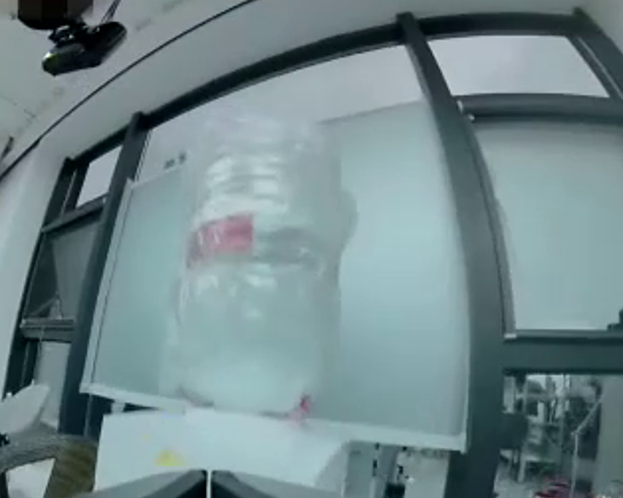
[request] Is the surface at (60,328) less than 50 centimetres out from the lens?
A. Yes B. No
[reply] B.
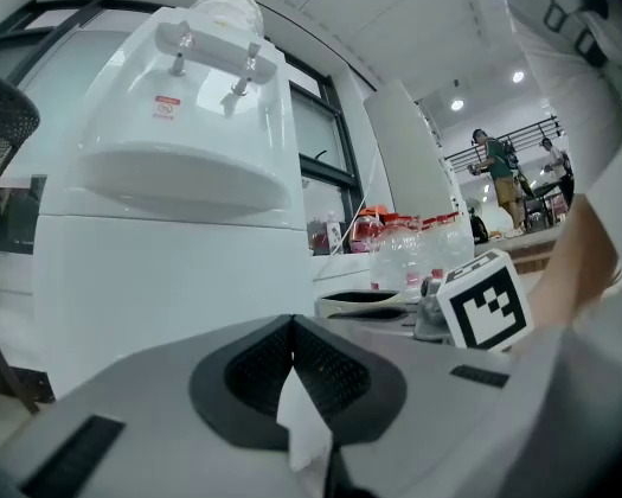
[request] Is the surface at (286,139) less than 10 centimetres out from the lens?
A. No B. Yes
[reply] A.
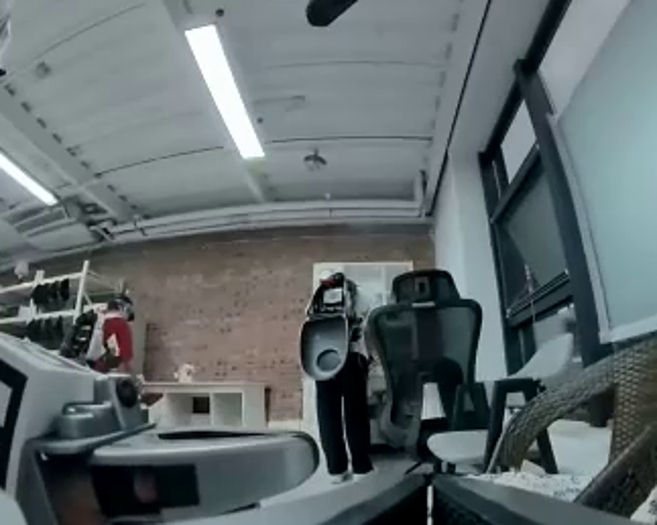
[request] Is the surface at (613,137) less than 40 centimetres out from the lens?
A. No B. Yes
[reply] A.
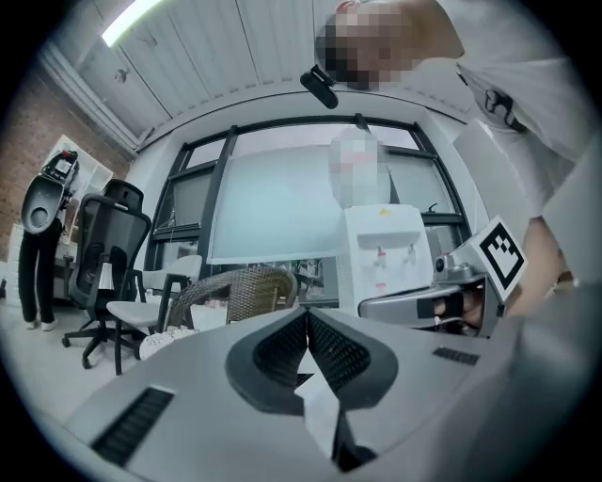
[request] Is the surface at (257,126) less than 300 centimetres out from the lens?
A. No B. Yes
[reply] B.
